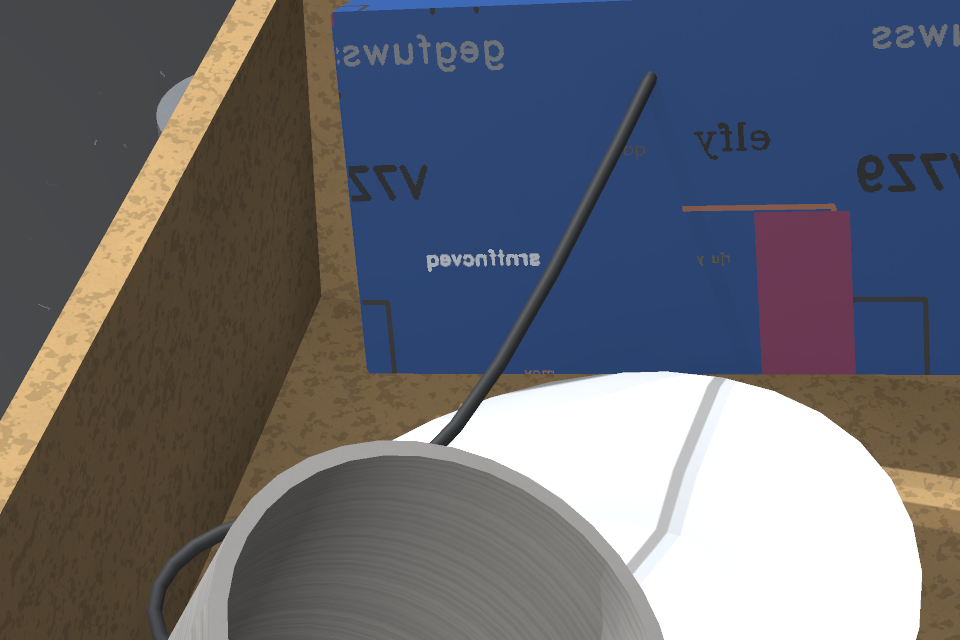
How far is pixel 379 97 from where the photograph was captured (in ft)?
1.794

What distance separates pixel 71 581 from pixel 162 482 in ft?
0.195

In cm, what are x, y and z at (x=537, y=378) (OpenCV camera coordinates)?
(1.6, 1.7, 66.7)

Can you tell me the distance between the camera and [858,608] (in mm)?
473

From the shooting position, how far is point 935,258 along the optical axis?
0.526 metres

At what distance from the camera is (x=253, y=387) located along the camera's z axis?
634 millimetres

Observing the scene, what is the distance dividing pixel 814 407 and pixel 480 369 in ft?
0.439

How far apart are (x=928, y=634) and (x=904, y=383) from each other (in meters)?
0.095

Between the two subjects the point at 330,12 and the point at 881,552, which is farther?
the point at 330,12

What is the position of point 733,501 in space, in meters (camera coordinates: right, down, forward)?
(0.056, 0.040, 0.517)

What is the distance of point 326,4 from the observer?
0.627m

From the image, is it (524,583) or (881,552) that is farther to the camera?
(881,552)

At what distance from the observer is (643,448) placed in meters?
0.538

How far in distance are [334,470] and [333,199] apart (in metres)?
0.291

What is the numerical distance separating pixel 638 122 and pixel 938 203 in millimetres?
70

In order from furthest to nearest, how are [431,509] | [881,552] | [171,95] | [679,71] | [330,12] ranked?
[171,95], [330,12], [679,71], [881,552], [431,509]

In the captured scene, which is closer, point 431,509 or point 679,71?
point 431,509

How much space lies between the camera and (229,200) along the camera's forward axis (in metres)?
0.587

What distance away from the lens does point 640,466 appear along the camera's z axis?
0.535 metres

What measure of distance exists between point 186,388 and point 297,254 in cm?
9.6

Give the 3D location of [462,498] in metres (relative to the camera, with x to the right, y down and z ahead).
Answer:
(-0.003, 0.031, 0.401)

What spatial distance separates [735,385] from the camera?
0.535 meters

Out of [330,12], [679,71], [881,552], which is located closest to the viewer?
[881,552]
